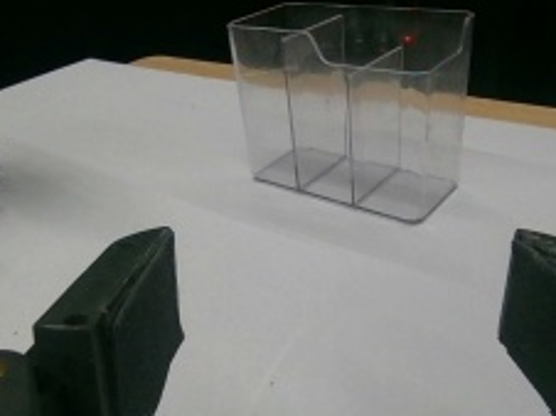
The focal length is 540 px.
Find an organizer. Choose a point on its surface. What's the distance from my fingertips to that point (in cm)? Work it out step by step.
Where the fingertips would meet: at (341, 284), depth: about 11.2 cm
Organizer: at (353, 72), depth: about 27.0 cm
Ahead = object depth - fingertip depth = 27.0 - 11.2 = 15.8 cm
Right of the fingertips: about 1.9 cm
Down from the fingertips: about -9.8 cm
Total distance = sqrt(ahead^2 + right^2 + down^2) = sqrt(15.8^2 + 1.9^2 + (-9.8)^2) = 18.7 cm
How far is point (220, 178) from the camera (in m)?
0.372
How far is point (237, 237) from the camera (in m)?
0.310
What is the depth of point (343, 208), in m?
0.327
